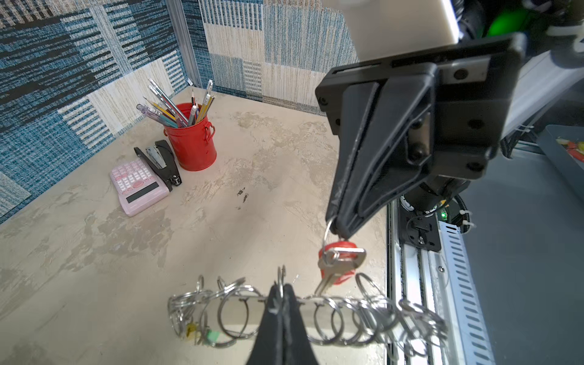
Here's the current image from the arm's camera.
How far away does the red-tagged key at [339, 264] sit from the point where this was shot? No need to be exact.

Roughly 4in

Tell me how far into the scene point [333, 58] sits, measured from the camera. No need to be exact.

Roughly 23in

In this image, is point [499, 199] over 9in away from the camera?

Yes

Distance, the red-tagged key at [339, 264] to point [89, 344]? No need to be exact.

Roughly 15in

